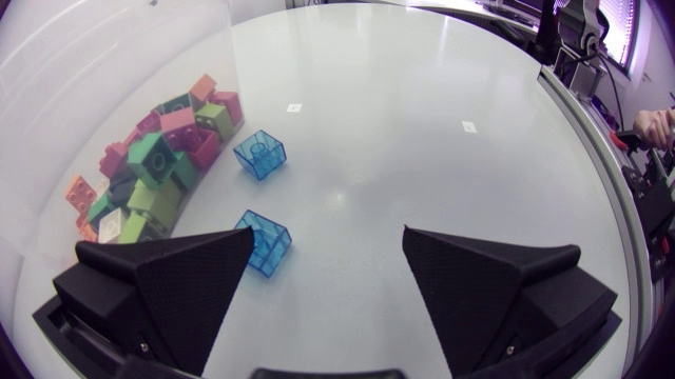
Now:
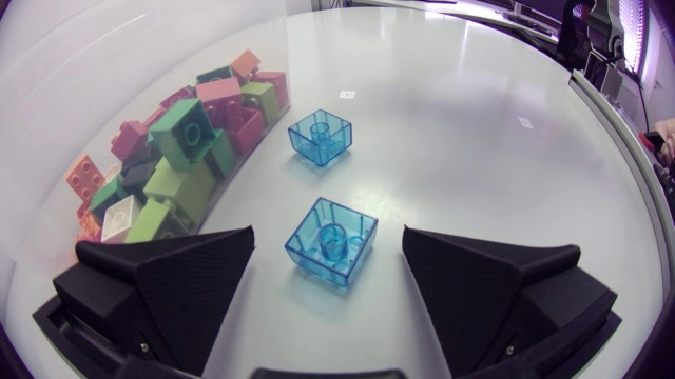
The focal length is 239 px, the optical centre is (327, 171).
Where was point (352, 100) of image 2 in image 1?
[298, 113]
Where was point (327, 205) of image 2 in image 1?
[252, 216]
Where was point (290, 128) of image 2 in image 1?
[235, 149]
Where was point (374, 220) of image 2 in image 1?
[284, 228]
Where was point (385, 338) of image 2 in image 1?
[295, 318]
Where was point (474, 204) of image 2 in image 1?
[388, 214]
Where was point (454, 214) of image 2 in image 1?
[366, 222]
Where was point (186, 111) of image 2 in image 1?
[151, 144]
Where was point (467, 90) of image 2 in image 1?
[416, 96]
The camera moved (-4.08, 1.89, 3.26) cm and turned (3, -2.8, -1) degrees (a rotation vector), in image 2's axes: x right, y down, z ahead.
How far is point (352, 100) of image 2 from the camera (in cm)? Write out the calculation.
Same point in image 1: (298, 113)
Lens distortion: small
Without the rotation = (298, 113) rotated by (-3, 2.8, 1) degrees = (311, 126)
Parallax in x = 311 - 352 = -41 px
Pixels from centre = 311 - 327 = -16 px
Depth = (focal length * move right - pixels from centre * move ahead) / parallax = (239 * (-4.08) - (-16) * 3.26) / (-41) = (-975.12 - (-52.16)) / (-41) = -922.96 / (-41) = 22.5 cm
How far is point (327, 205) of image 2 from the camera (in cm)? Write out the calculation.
Same point in image 1: (252, 216)
Lens distortion: small
Without the rotation = (252, 216) rotated by (-3, 2.8, 1) degrees = (263, 227)
Parallax in x = 263 - 327 = -64 px
Pixels from centre = 263 - 327 = -64 px
Depth = (focal length * move right - pixels from centre * move ahead) / parallax = (239 * (-4.08) - (-64) * 3.26) / (-64) = (-975.12 - (-208.64)) / (-64) = -766.48 / (-64) = 12.0 cm
